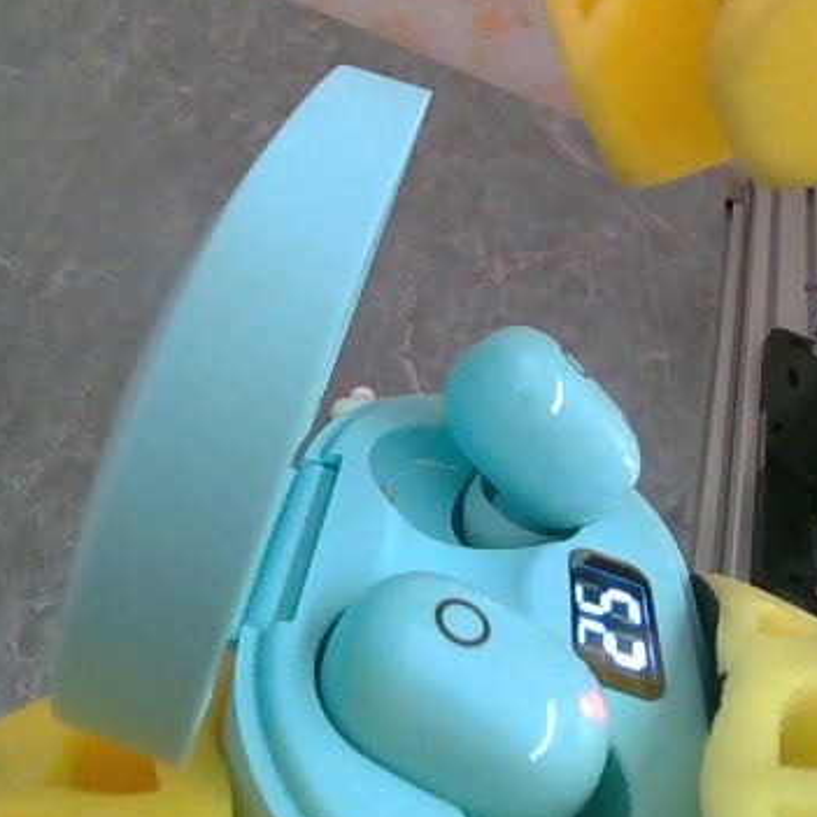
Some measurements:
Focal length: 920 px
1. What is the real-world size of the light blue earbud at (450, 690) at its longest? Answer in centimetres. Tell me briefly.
About 2.1 centimetres, I think.
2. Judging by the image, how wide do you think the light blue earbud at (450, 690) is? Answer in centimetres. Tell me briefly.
Approximately 1.4 centimetres.
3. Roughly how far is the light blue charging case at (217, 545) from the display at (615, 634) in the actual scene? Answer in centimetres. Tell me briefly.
It comes to 3.9 centimetres.
